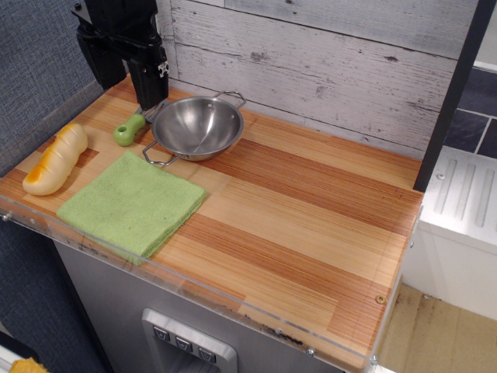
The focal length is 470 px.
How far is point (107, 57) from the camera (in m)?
0.41
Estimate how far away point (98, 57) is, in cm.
40.4
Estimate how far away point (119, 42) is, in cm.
38.5
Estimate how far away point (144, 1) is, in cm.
36.6
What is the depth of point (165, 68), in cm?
36.5
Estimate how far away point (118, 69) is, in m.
0.43
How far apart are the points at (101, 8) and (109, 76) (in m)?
0.09
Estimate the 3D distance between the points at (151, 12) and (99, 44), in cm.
5.5
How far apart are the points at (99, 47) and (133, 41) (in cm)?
6.4
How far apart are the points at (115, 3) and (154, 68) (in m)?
0.05
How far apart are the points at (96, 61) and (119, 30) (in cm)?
5.6
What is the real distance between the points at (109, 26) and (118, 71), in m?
0.08
